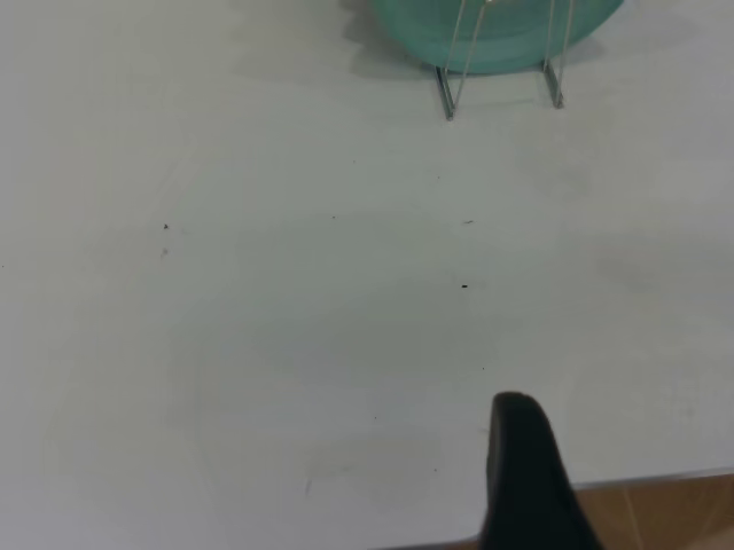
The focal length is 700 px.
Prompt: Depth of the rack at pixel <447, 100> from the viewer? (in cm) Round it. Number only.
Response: 54

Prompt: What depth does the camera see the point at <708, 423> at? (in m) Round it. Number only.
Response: 0.43

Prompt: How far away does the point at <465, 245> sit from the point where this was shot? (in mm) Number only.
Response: 487

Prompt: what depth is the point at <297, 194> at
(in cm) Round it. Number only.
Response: 51

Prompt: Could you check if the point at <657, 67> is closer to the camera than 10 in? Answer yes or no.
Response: no

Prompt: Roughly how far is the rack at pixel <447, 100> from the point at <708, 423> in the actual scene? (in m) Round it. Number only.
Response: 0.29

